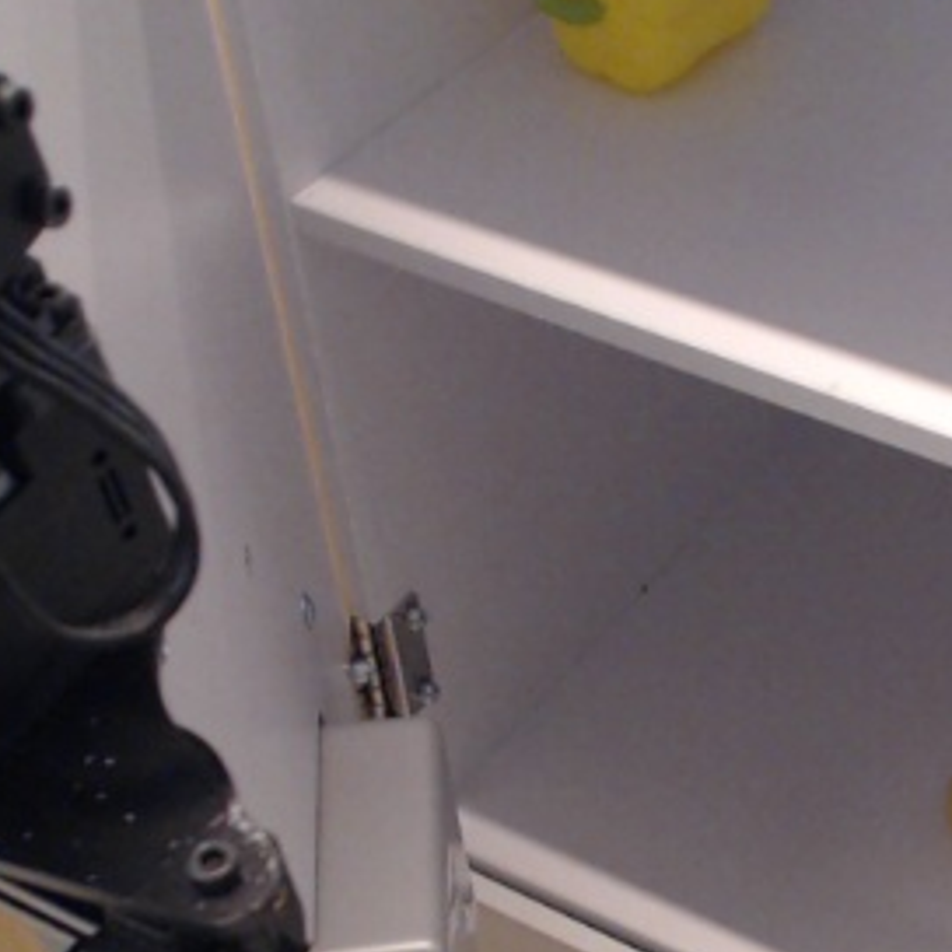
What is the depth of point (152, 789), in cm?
23.4
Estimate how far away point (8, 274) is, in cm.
20.3
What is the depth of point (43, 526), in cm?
22.7
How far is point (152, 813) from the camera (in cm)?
23.2
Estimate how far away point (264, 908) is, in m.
0.224
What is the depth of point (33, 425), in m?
0.219
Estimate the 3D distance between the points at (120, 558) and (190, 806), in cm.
3.1
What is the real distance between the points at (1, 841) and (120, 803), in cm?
1.3
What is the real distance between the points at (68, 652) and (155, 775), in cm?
1.8
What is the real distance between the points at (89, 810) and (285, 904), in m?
0.030
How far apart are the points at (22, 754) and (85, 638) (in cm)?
1.5
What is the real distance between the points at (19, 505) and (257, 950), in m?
0.054
